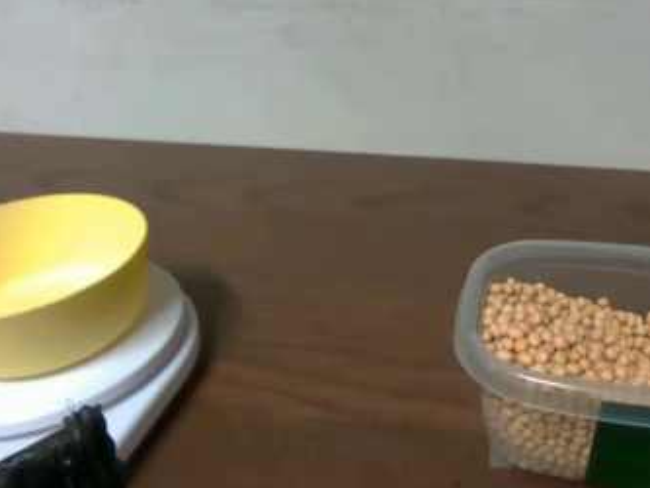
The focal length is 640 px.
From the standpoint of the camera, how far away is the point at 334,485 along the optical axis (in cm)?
29.6

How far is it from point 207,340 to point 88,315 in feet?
0.345

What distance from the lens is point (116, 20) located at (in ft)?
2.102

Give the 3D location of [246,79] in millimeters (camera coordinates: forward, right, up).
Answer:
(633, -72, 160)

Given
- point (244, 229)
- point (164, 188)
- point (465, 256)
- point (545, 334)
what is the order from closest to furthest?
point (545, 334) → point (465, 256) → point (244, 229) → point (164, 188)

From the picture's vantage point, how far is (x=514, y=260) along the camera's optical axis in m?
0.319

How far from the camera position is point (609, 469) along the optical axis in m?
0.259

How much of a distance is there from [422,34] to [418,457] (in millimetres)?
393

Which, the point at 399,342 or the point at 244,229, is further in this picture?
the point at 244,229

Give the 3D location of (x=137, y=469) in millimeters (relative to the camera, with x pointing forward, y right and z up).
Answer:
(322, -89, -109)

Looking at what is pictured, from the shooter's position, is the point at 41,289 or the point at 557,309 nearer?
the point at 557,309

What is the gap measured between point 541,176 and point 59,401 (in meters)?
0.420

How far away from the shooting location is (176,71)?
0.651m

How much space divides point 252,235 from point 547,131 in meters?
0.288

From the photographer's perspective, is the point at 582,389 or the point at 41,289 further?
the point at 41,289

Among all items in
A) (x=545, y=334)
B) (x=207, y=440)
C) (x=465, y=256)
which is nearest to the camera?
(x=545, y=334)

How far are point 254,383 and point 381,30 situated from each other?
35.3 cm

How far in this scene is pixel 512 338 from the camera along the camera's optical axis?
271mm

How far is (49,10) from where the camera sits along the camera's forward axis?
65.5 centimetres

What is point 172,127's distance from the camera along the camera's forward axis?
0.686 m

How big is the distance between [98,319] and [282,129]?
37.4 centimetres

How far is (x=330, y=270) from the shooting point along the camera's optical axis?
0.456 m

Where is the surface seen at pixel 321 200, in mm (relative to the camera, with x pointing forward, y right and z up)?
(554, -1, 38)
